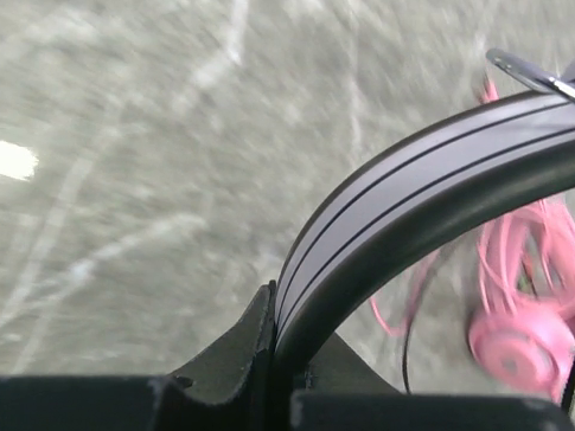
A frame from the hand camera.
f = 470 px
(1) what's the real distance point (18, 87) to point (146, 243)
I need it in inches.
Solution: 4.9
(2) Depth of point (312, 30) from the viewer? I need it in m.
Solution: 0.398
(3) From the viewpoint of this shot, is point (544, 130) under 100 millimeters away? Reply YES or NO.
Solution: YES
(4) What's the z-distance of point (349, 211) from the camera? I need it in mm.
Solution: 92
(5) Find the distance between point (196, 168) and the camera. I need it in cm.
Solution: 35.1
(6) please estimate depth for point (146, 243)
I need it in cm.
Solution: 33.4
